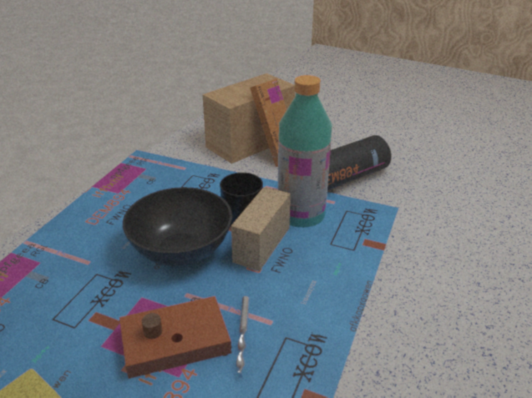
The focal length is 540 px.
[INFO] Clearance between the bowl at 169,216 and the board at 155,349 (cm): 5 cm
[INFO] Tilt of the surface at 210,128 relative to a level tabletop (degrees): 90°
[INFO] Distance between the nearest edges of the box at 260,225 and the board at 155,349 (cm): 7 cm
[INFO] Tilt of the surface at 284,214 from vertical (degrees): 0°
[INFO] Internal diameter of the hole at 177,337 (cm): 1 cm
